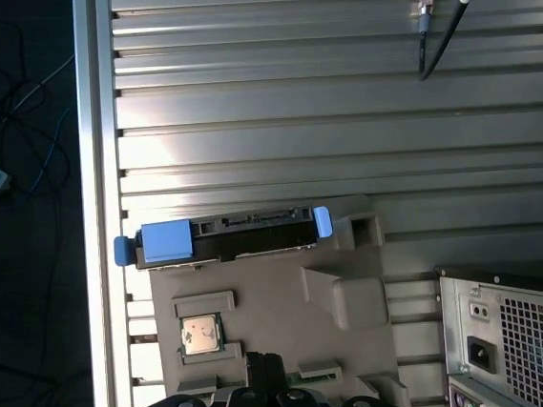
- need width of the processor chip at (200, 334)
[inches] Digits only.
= 1.5
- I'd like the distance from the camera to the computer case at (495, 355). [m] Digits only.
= 0.303
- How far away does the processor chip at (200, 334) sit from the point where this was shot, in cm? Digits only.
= 34.1
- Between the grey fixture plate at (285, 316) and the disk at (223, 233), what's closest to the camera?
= disk
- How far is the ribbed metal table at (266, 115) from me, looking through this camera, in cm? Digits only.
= 36.9
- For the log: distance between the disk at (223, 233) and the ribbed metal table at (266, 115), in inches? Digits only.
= 7.9
